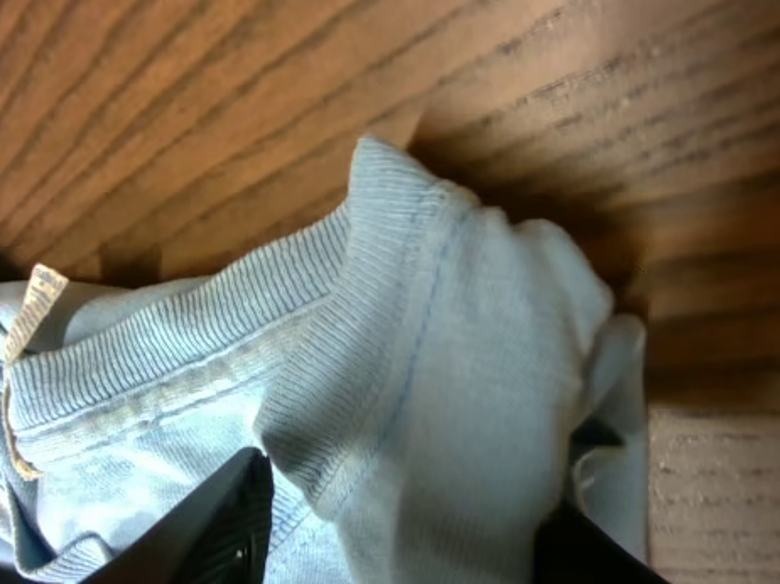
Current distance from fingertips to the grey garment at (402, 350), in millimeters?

24 mm

